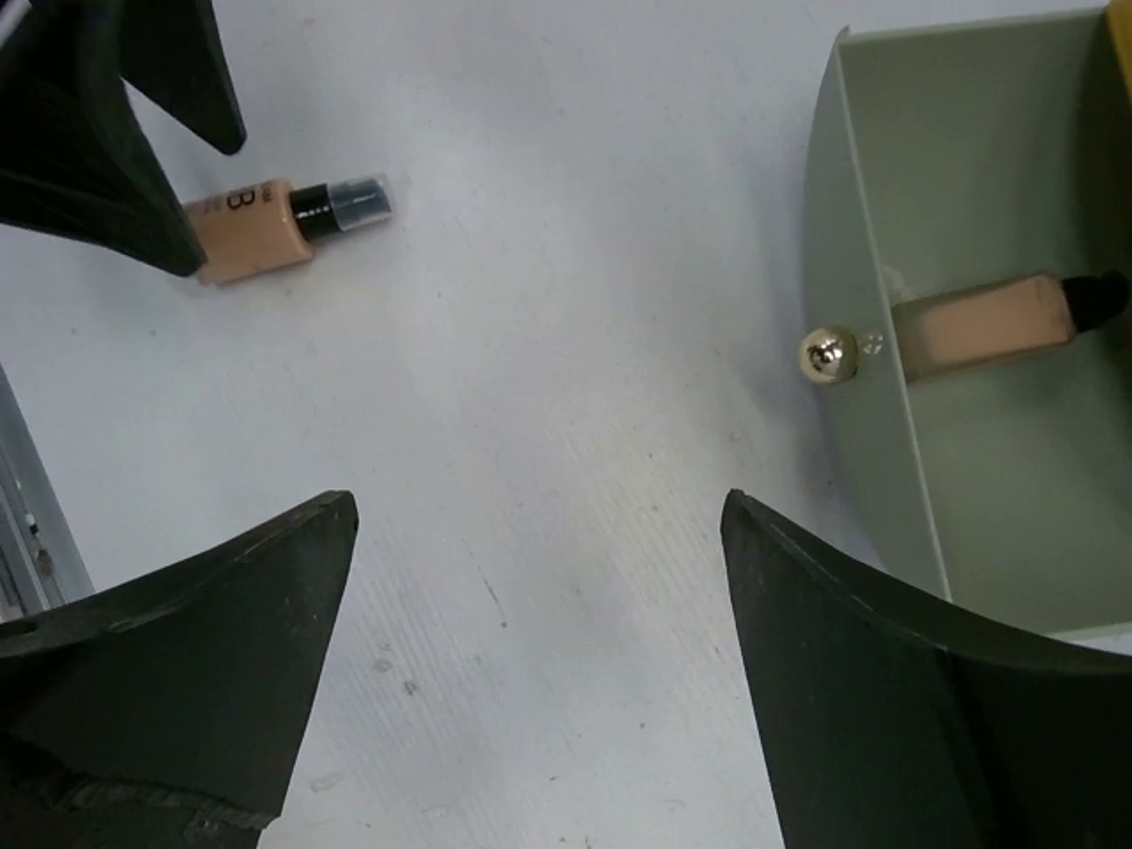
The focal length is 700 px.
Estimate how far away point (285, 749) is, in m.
0.12
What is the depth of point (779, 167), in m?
0.34
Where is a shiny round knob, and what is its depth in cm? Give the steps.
Location: (826, 354)
Opposite edges: (800, 355), (856, 355)
Span in pixels = 856 - 800 = 56 px
True span ≈ 2.0 cm
Distance from the camera = focal length · true span / span in pixels = 700 · 2.0 / 56 = 25.0 cm
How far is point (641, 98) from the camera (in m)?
0.34
